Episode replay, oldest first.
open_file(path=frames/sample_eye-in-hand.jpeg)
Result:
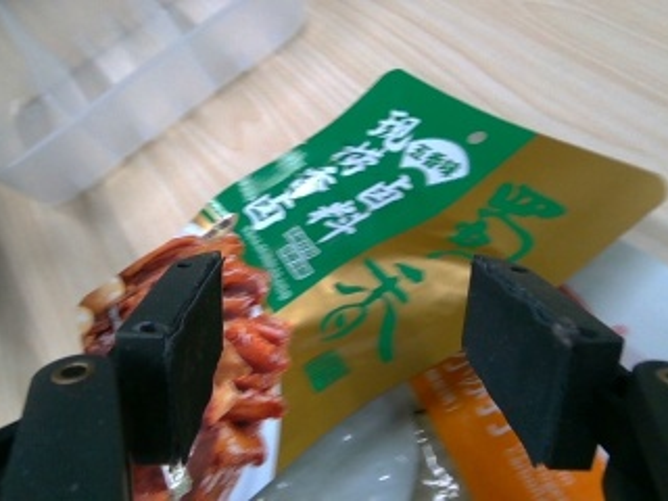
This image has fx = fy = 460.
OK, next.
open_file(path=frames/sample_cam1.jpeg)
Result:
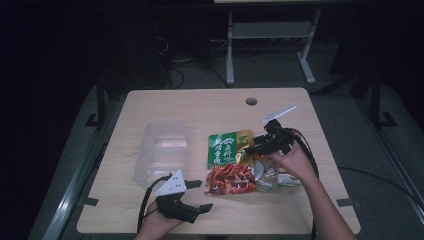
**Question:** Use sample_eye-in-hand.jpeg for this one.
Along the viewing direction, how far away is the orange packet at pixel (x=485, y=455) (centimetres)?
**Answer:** 14.0 cm

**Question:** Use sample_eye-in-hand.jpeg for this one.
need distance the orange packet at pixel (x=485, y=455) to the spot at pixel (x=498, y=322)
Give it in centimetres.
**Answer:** 7.1 cm

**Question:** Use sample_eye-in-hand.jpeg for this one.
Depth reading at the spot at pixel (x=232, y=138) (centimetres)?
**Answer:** 27.7 cm

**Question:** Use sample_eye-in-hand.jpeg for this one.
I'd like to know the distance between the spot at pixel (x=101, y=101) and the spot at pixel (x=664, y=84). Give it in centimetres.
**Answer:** 28.8 cm

